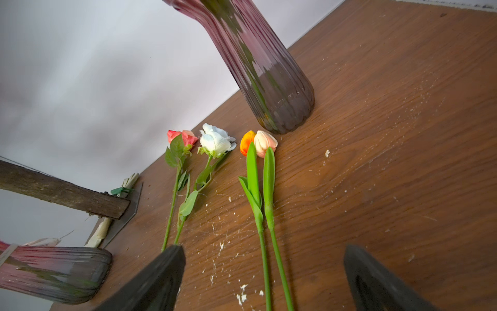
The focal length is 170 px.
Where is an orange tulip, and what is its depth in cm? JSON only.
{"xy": [249, 135], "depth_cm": 31.2}
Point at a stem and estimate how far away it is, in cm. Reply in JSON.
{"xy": [273, 235], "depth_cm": 19.3}
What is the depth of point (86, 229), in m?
0.717
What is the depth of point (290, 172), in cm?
24.6
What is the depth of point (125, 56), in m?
0.477
